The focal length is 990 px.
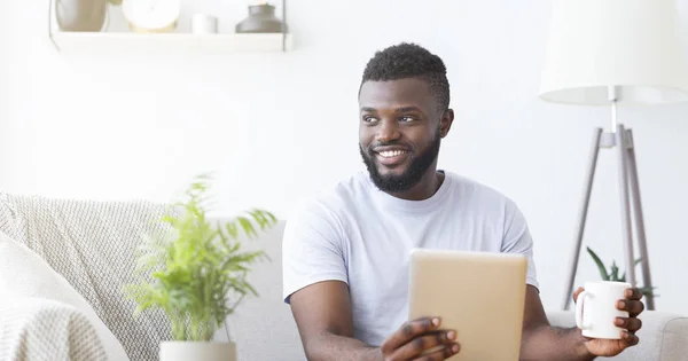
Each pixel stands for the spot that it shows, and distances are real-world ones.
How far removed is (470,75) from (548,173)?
443mm

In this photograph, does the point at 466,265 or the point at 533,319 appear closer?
the point at 466,265

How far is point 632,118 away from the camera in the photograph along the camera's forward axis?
351cm

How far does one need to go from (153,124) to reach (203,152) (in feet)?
0.64

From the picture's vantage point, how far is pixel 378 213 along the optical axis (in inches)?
83.5

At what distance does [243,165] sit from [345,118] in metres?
0.39

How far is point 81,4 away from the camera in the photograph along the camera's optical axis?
10.6ft

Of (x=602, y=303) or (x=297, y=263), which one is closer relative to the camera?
(x=602, y=303)

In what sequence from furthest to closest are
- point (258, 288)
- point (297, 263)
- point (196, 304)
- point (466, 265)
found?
point (258, 288) → point (297, 263) → point (466, 265) → point (196, 304)

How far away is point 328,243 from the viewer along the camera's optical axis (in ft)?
6.73

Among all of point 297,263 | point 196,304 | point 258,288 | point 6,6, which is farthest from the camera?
point 6,6

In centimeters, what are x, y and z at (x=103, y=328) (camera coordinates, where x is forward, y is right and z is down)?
(182, -44, 27)

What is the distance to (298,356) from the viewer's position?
2.40m

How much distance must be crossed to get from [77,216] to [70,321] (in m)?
0.92

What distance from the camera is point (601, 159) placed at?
138 inches

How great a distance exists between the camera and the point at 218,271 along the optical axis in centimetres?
122

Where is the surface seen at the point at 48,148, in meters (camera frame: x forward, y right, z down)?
(3.35, -1.00, -0.11)

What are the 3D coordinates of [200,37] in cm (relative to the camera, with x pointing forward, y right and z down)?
(324, -47, -47)

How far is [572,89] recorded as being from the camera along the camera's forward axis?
3.32 meters

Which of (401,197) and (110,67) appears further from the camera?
(110,67)

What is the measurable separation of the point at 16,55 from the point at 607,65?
1.93m

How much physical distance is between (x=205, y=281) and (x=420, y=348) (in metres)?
0.42

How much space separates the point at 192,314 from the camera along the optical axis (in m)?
1.22
